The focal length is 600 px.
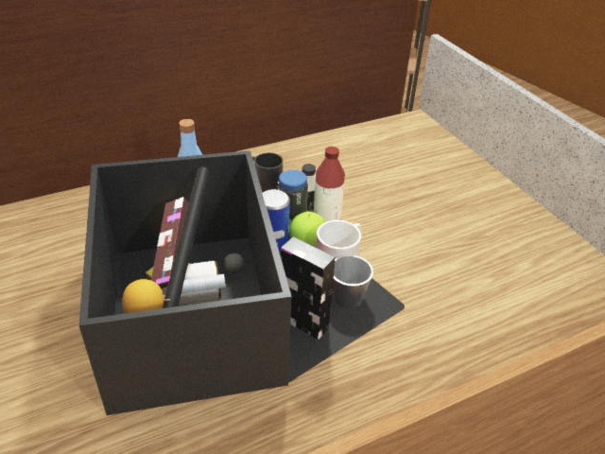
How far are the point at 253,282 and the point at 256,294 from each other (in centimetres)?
3.5

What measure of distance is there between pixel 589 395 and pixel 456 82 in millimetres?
893

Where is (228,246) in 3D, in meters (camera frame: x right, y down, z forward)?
(-0.159, 0.042, 1.293)

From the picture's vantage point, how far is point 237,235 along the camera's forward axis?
1.306 metres

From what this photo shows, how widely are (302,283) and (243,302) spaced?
0.622ft

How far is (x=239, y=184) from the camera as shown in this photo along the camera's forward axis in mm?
1221

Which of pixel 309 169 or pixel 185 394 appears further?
pixel 309 169

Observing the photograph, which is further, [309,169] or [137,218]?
[309,169]

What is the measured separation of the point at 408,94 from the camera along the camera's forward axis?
2.469m

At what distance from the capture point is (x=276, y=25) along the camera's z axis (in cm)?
154.8

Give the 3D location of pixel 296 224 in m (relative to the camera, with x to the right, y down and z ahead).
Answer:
(-0.013, -0.005, 1.259)

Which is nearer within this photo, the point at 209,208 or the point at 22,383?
the point at 22,383

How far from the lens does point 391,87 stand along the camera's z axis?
6.067 feet

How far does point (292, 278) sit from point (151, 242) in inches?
14.59

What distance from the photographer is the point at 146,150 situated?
1598mm

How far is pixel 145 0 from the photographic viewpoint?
4.477ft

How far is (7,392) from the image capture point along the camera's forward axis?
100.3cm
